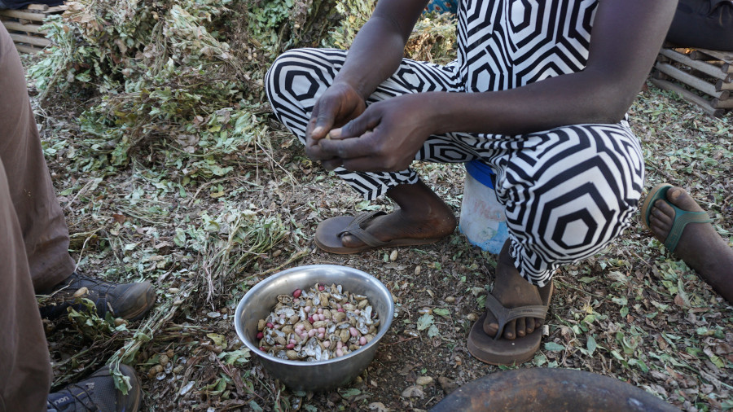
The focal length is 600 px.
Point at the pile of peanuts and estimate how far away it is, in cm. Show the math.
Pixel: (317, 324)
Edge pixels: (256, 335), (375, 316)
Size in pixels = √((375 − 256)² + (335 − 316)²) = 121 px
Actual size ≈ 22.2 cm
Depth = focal length × actual size / size in pixels = 600 × 22.2 / 121 = 110.1 cm
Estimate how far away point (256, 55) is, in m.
1.99
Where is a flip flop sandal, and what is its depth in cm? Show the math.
Pixel: (356, 229)
Edge pixels: (317, 232), (439, 238)
Size in pixels = √((439 − 317)² + (238 − 232)²) = 122 px
Actual size ≈ 28.7 cm
Depth = focal length × actual size / size in pixels = 600 × 28.7 / 122 = 141.1 cm
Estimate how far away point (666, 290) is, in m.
1.28
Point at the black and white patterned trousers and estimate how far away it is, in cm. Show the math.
Pixel: (529, 169)
Edge pixels: (269, 72), (630, 215)
Size in pixels = √((630 − 269)² + (215 − 72)²) = 388 px
Actual size ≈ 62.8 cm
Depth = focal length × actual size / size in pixels = 600 × 62.8 / 388 = 97.1 cm
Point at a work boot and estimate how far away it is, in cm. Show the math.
Pixel: (101, 297)
Edge pixels: (45, 302), (155, 298)
Size in pixels = √((155 − 45)² + (302 − 298)²) = 110 px
Actual size ≈ 21.7 cm
Depth = focal length × actual size / size in pixels = 600 × 21.7 / 110 = 118.4 cm
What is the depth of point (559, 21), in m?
1.03
